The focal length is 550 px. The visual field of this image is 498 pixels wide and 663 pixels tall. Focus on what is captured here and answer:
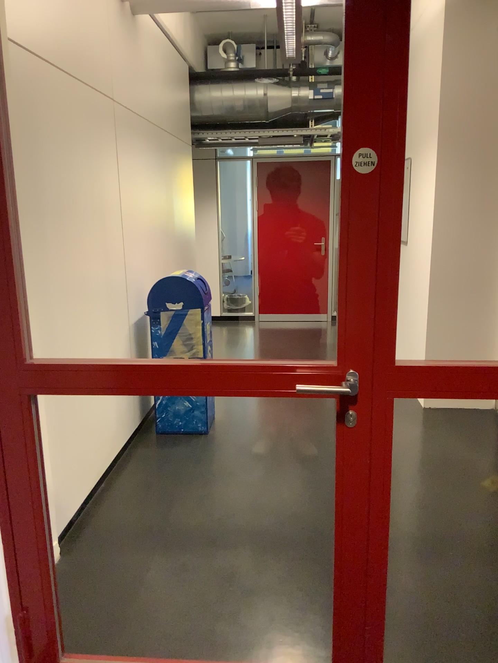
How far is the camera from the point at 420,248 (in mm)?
4375

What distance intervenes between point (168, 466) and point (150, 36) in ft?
10.3

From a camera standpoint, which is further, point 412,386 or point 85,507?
point 85,507

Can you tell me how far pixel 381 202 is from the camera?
137 cm

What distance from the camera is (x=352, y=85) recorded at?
1319mm

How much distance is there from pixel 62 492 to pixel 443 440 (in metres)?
2.34

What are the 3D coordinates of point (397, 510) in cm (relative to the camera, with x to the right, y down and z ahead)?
(74, 92, 279)

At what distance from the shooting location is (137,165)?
3.81m

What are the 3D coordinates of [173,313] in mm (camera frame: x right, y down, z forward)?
(-505, -107, 3654)

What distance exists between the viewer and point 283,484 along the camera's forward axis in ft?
10.1

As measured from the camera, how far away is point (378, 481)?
152 cm

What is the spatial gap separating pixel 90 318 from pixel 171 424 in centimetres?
115

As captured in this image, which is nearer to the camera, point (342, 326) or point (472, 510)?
point (342, 326)

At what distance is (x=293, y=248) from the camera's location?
10.6 feet

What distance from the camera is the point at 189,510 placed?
2.82 meters

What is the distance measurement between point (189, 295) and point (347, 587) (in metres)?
2.33

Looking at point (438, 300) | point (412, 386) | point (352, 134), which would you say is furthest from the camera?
point (438, 300)

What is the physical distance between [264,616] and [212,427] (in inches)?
73.6

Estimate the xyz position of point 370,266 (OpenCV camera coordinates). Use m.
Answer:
(0.31, -0.16, 1.40)

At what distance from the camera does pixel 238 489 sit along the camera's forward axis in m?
3.03

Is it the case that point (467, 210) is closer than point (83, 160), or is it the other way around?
point (83, 160)

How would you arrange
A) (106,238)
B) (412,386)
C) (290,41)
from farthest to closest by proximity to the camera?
1. (290,41)
2. (106,238)
3. (412,386)

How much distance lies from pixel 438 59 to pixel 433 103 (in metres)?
0.29
